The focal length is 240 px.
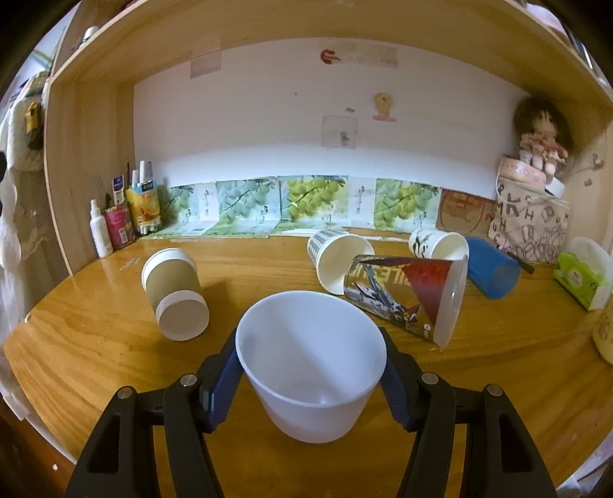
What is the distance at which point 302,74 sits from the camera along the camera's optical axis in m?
0.370

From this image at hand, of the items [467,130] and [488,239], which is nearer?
[467,130]

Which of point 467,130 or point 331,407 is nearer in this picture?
point 331,407

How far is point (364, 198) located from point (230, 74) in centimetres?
42.7

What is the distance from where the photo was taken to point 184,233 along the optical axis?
0.486m

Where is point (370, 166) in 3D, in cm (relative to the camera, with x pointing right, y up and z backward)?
(12.8, 21.9, -45.8)

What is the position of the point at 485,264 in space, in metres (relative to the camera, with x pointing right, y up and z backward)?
(0.240, 0.008, -0.261)

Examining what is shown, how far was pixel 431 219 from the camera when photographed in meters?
0.494

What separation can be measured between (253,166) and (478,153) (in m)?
0.526

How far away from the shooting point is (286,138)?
44.6cm

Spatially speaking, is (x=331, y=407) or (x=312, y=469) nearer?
(x=331, y=407)

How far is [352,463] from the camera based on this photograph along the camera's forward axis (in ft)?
0.373

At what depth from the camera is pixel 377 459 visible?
0.114m

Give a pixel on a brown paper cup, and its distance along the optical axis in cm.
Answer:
[174,293], 18.7 cm

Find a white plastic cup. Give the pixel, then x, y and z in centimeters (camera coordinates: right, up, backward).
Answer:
(310, 364), at (0.0, -5.4, -12.9)

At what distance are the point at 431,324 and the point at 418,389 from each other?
119mm

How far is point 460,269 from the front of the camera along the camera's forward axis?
16.5 cm

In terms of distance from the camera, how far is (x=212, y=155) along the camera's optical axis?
0.473 meters

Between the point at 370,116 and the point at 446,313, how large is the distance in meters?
0.429
